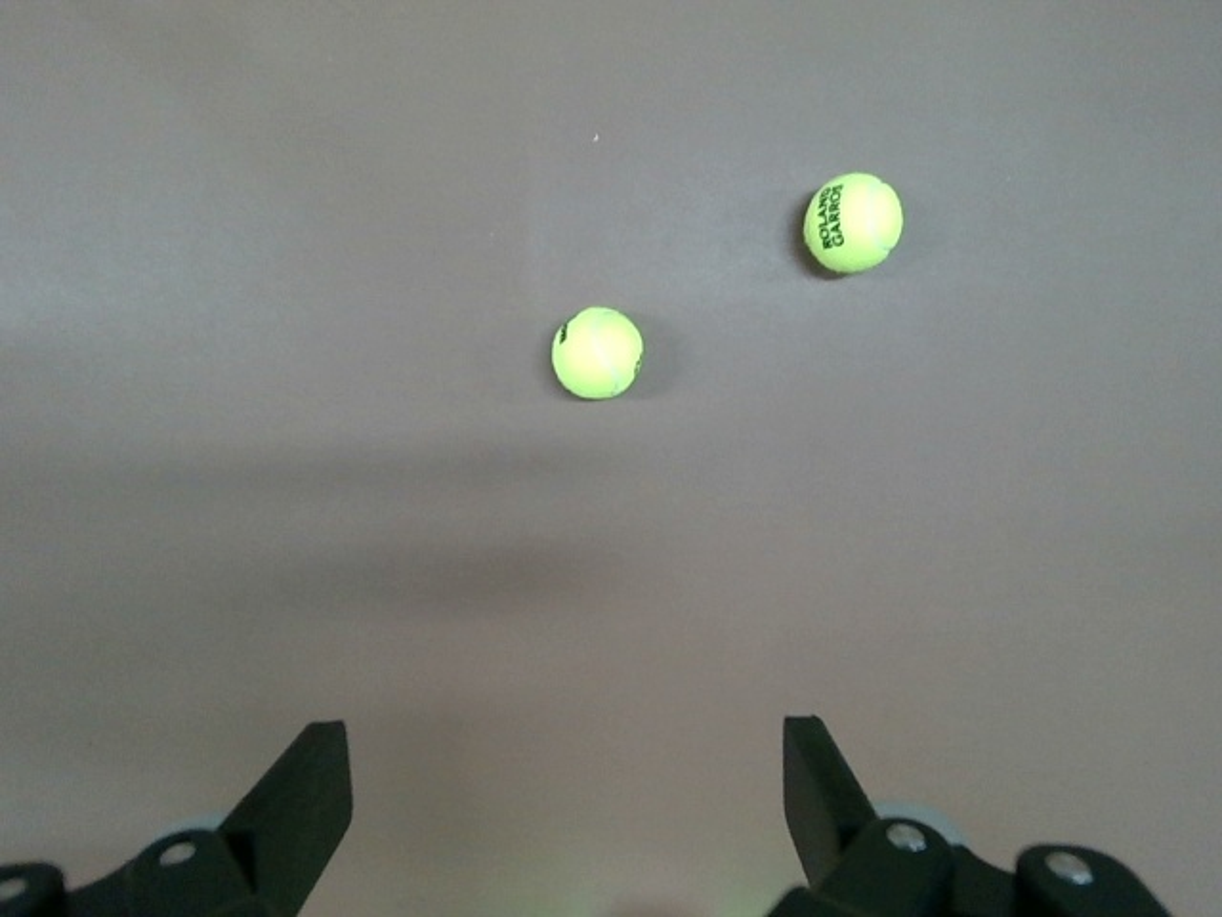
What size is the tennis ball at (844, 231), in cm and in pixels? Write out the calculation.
True size ≈ 6.7 cm
Edge pixels: (818, 258), (889, 187)
Apparent size = √((889 − 818)² + (258 − 187)²) = 100 px
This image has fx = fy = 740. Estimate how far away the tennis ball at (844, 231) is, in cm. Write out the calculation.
Depth = focal length × true size / apparent size = 740 × 6.7 / 100 = 49.6 cm
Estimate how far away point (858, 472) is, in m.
0.599
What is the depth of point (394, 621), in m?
0.630
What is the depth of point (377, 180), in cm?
57.1
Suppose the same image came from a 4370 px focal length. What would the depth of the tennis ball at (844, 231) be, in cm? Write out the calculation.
Depth = focal length × true size / apparent size = 4370 × 6.7 / 100 = 292.8 cm
